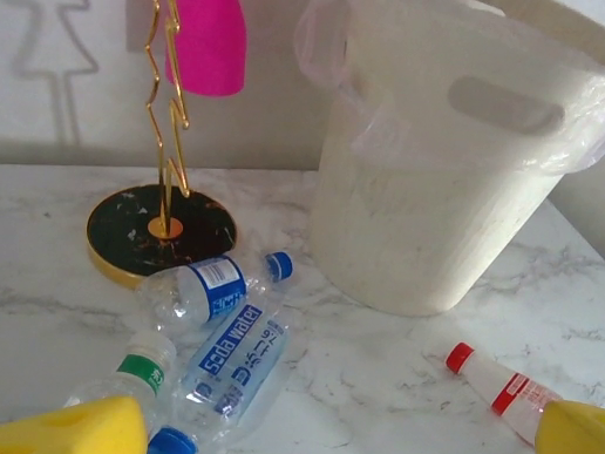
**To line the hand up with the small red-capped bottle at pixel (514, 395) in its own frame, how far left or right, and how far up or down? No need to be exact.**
Right 6 in, down 9 in

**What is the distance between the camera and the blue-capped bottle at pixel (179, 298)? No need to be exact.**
16 in

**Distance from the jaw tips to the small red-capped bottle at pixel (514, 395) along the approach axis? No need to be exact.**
10 in

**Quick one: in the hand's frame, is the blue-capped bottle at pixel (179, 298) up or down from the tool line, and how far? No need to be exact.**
Down 6 in

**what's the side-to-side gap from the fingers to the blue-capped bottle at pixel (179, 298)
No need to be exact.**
Left 6 in

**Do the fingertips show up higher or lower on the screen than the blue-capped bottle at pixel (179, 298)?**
Lower

